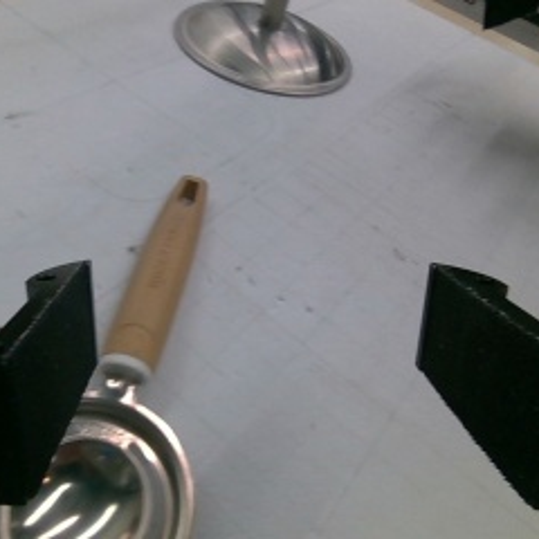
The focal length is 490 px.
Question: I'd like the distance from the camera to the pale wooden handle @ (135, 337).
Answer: Depth: 182 mm.

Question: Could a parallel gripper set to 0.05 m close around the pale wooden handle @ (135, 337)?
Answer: Yes

